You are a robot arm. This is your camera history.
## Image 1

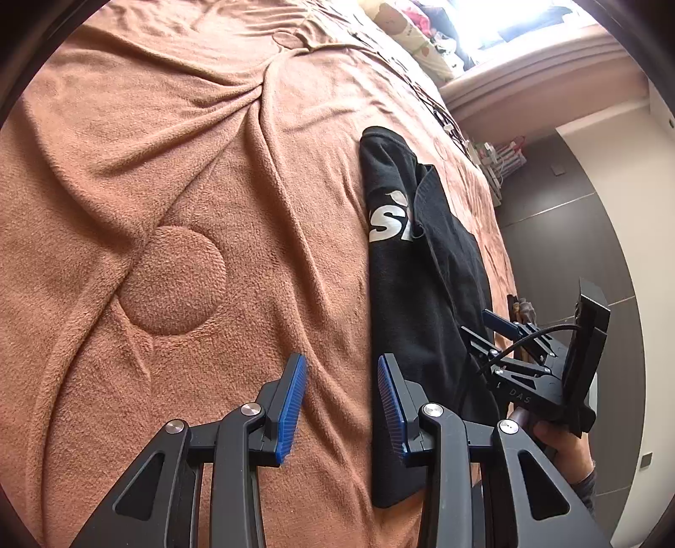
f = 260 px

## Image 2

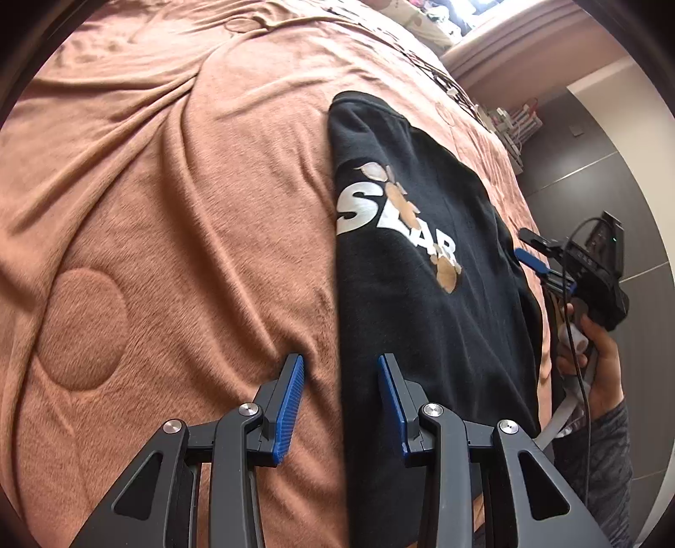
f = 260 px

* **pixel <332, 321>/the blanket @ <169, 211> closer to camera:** The blanket @ <169, 211>.
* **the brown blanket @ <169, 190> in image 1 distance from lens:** 0.100 m.
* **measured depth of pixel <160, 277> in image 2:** 0.095 m.
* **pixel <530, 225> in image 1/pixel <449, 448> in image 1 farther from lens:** Pixel <530, 225> in image 1.
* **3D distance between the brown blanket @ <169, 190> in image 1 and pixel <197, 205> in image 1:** 0.020 m.
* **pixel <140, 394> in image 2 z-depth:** 0.078 m.
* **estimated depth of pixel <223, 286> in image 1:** 0.121 m.
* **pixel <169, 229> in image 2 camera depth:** 0.101 m.
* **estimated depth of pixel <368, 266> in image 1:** 0.201 m.
